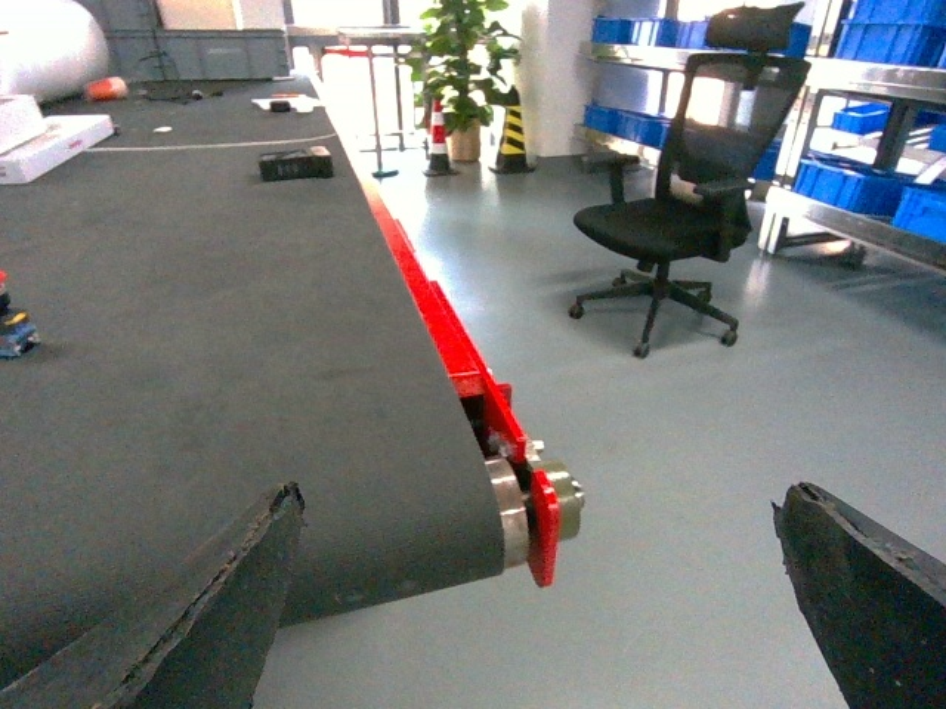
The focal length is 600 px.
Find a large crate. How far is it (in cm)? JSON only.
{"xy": [921, 213], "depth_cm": 226.8}
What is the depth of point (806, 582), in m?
0.09
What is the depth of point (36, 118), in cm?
129.6
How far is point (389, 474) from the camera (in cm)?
43.8
